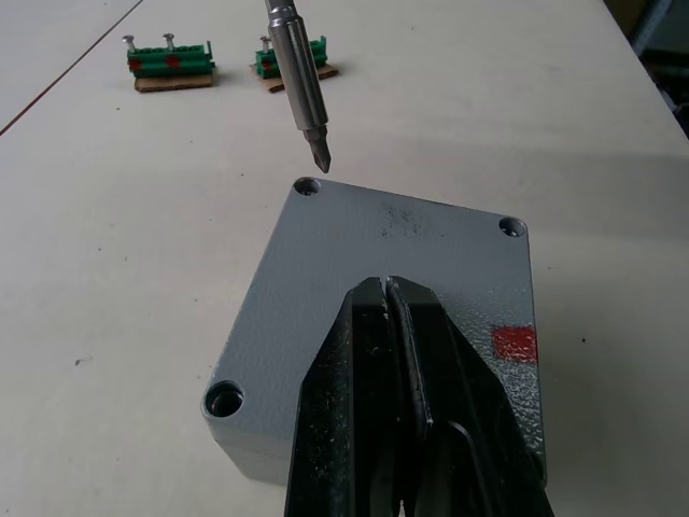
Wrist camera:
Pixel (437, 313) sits 3.2in from the camera.
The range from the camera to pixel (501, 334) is 4.1in.
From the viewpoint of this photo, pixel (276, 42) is 3.8in away.
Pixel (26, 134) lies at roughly 8.6in from the camera.
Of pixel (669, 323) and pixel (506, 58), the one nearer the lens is pixel (669, 323).
